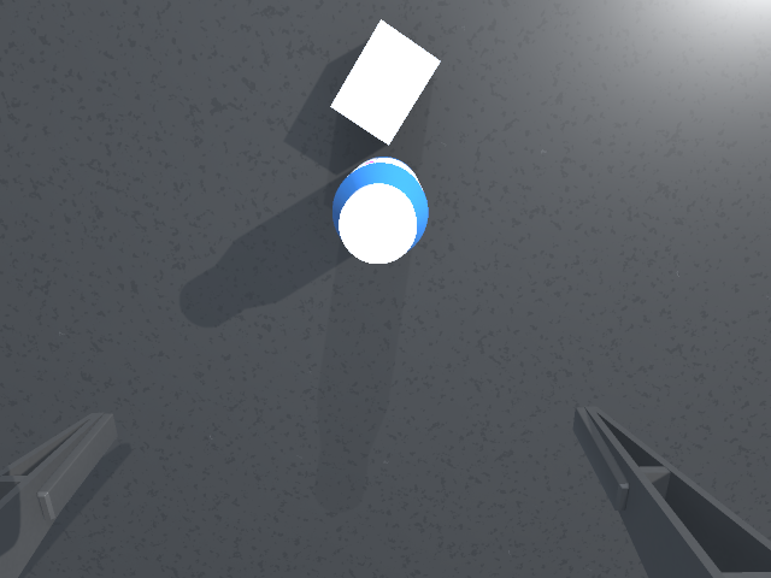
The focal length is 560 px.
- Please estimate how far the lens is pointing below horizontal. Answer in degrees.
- 74 degrees
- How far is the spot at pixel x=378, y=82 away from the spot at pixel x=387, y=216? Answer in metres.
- 0.101 metres
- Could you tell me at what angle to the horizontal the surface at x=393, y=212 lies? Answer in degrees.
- 0 degrees
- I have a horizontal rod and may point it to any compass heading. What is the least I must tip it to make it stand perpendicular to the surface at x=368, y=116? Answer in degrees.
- 90 degrees
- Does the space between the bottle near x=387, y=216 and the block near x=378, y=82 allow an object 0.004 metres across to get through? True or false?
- true
